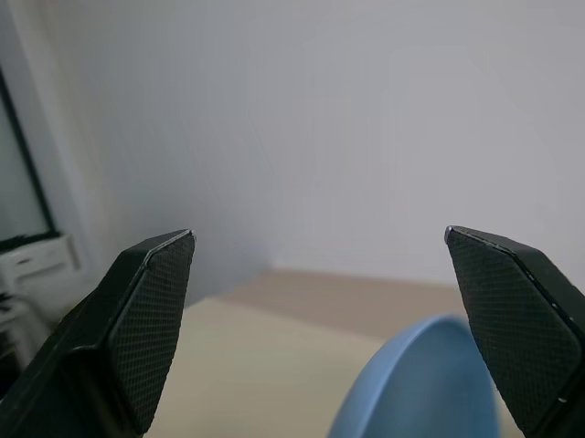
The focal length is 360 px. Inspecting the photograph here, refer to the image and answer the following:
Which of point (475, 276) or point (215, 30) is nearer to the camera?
point (475, 276)

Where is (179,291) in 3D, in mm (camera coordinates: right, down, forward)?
(-26, 17, 87)

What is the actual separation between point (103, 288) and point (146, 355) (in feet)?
0.049

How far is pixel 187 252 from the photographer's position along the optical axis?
9.6 cm

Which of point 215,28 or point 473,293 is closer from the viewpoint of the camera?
point 473,293

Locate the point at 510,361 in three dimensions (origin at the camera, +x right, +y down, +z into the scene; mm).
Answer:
(46, 29, 74)

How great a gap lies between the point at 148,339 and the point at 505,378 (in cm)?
7.4

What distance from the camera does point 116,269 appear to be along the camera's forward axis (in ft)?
0.229

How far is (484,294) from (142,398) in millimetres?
76

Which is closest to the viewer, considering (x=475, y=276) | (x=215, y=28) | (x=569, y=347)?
(x=569, y=347)

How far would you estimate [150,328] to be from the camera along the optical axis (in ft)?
0.227

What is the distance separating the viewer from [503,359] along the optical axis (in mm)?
76

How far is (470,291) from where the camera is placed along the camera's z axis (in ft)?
0.296

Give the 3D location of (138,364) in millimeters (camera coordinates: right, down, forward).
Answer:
(-27, 26, 65)

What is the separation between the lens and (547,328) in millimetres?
63

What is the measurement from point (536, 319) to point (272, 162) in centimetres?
76.1

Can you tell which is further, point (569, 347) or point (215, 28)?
point (215, 28)

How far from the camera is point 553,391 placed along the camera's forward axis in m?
0.061

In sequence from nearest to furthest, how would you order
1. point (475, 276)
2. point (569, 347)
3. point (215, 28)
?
point (569, 347)
point (475, 276)
point (215, 28)

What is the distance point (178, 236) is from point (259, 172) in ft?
2.482

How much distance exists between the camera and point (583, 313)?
5.9cm

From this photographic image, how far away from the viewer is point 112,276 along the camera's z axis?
0.224 ft
